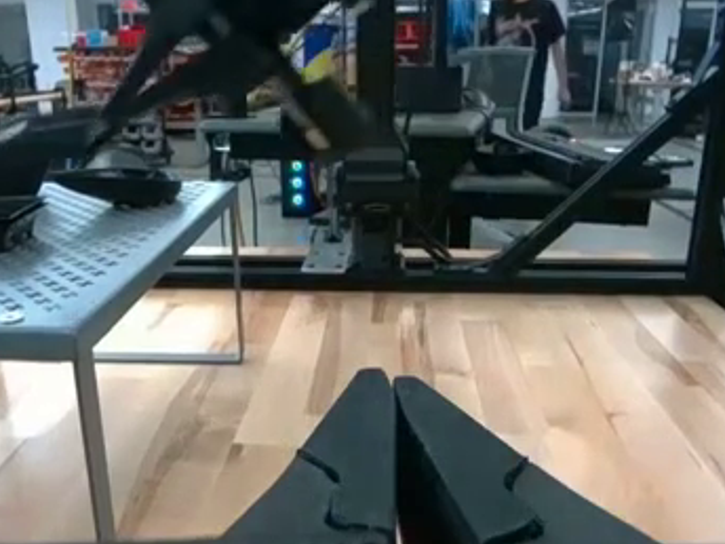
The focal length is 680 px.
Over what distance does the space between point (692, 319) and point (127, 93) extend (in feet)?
2.067

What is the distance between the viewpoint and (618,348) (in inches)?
26.04

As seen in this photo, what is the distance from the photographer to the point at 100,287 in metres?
0.300

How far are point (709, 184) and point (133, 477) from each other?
0.661m

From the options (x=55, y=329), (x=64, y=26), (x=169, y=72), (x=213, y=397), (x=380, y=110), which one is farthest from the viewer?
(x=64, y=26)

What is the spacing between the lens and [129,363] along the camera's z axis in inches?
23.93

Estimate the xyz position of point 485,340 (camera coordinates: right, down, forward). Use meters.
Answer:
(0.120, 0.068, 0.677)

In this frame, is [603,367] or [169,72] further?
[603,367]

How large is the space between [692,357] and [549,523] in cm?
65.7

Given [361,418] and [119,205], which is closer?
[361,418]

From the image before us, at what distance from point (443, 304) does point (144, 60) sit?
497 millimetres

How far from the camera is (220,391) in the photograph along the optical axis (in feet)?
1.839

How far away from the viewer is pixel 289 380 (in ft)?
1.902

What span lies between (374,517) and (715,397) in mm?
593

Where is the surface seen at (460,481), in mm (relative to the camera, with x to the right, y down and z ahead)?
(10, 22, 72)

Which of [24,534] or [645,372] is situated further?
[645,372]

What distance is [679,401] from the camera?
0.564 metres

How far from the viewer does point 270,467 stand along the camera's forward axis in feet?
1.501

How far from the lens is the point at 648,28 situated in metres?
3.875

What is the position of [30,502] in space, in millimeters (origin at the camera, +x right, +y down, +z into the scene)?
(-209, 145, 415)

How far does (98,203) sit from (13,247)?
117mm

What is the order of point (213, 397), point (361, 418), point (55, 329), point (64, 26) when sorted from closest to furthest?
point (361, 418), point (55, 329), point (213, 397), point (64, 26)

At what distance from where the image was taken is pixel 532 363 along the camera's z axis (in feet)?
2.058
